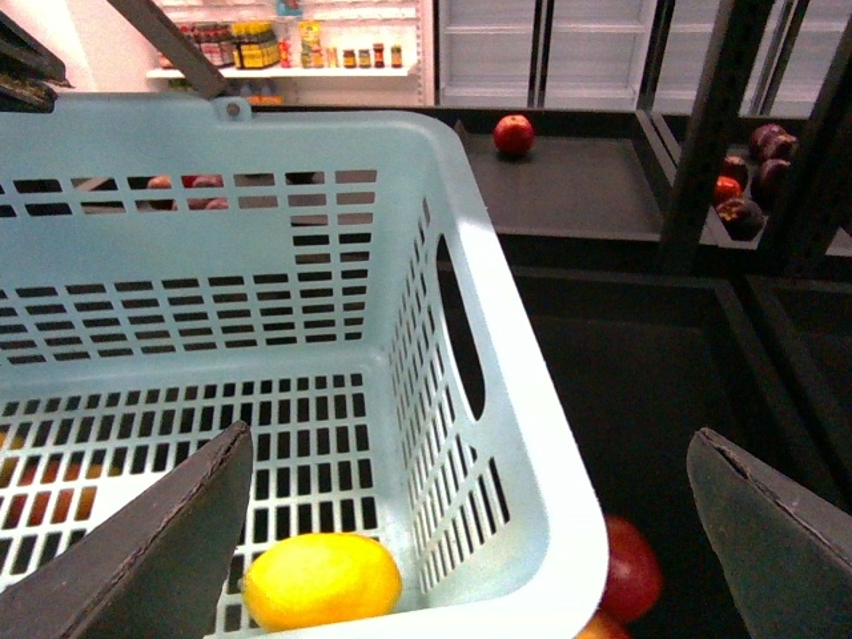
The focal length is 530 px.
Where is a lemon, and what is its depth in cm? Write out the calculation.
Position in the image: (321, 581)
Opposite edges: (241, 590), (396, 567)
Apparent size = sqrt((396 - 241)^2 + (590 - 567)^2) = 157 px
Actual size ≈ 7.9 cm
Depth = focal length * actual size / apparent size = 530 * 7.9 / 157 = 26.7 cm
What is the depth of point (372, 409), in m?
0.38
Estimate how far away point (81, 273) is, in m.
0.33
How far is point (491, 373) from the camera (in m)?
0.20
